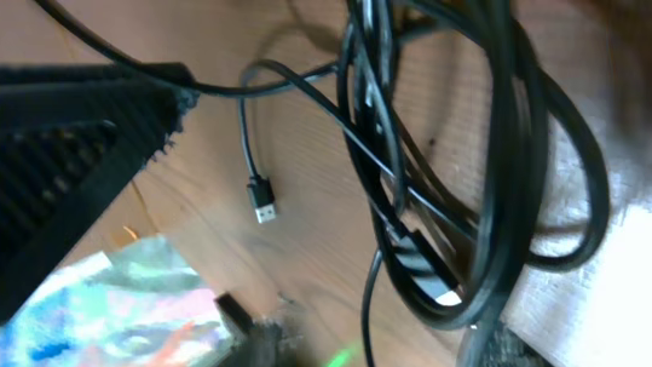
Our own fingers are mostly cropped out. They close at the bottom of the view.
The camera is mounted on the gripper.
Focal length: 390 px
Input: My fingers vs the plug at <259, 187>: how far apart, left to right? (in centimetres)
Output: 7.8 centimetres to the left
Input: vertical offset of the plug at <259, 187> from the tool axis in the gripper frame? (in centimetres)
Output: 2.4 centimetres down
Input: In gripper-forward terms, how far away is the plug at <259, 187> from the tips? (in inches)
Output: approx. 7.2 inches
